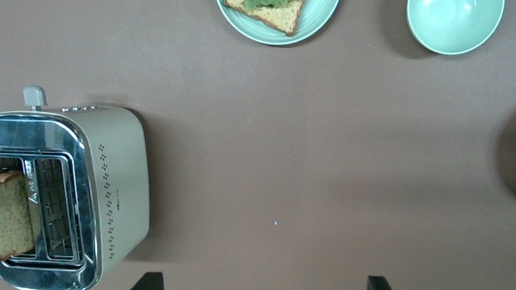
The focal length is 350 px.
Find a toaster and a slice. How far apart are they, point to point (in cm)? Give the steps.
Toaster: at (80, 156), depth ≈ 42.9 cm
Slice: at (16, 236), depth ≈ 44.7 cm
Gap across the image ≈ 14.1 cm
Depth gap = 44.7 − 42.9 = 1.8 cm
Distance = √(gap across the image² + depth gap²) = √(14.1² + 1.8²) = 14.2 cm
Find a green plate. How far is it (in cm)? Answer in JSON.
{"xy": [323, 0], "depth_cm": 53.4}
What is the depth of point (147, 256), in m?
0.649
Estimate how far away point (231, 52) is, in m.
0.563
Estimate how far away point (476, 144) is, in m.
0.575
